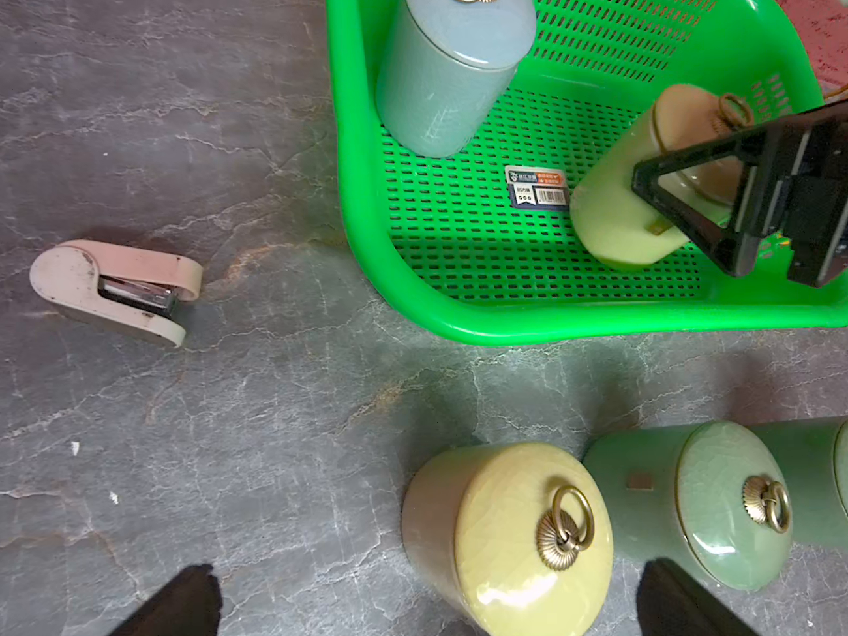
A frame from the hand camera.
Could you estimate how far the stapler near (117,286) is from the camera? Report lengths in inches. It's 8.4 in away.
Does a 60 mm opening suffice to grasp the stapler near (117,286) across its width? Yes.
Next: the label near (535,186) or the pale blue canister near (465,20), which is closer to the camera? The pale blue canister is the nearer one.
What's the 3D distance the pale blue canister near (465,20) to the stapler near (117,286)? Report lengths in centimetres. My estimate is 21.8 cm.
